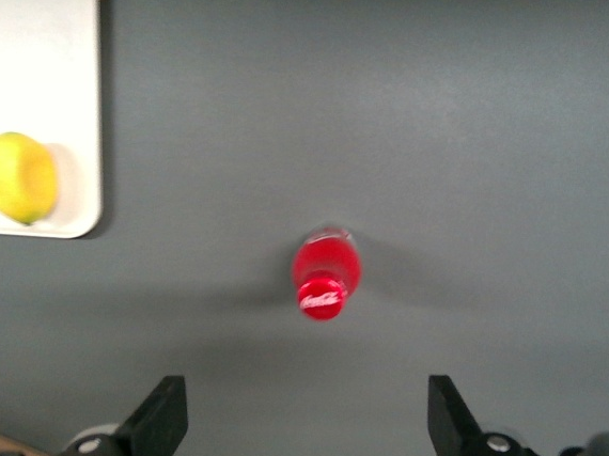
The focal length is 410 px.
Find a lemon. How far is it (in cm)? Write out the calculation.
Location: (18, 167)
Endpoints: (13, 132), (26, 224)
Size in pixels = √((26 − 13)² + (224 − 132)²) = 93 px
Actual size ≈ 8.3 cm
Distance = focal length × actual size / size in pixels = 410 × 8.3 / 93 = 36.6 cm
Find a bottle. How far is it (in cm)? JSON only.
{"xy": [327, 265], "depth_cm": 28.8}
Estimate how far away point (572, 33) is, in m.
0.374
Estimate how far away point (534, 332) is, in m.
0.416
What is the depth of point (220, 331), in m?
0.421
